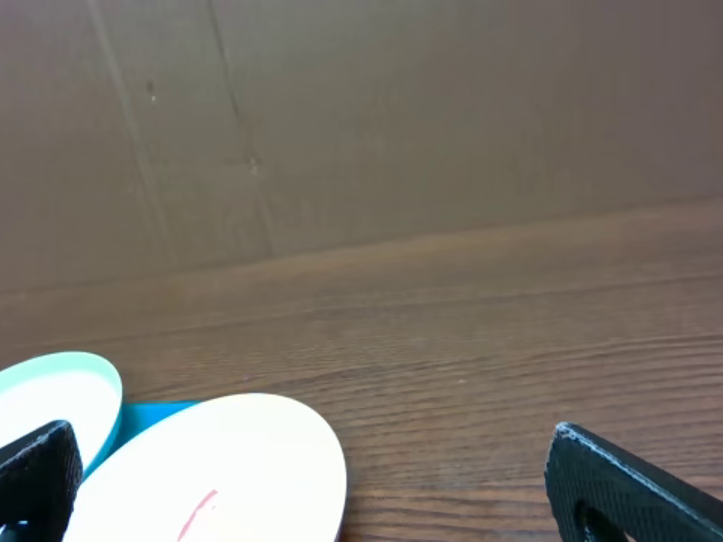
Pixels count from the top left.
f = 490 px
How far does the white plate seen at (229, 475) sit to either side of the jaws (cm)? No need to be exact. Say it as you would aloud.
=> Five centimetres left
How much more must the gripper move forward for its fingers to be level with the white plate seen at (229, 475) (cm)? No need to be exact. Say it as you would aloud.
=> Sixteen centimetres
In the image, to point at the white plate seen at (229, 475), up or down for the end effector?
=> Down
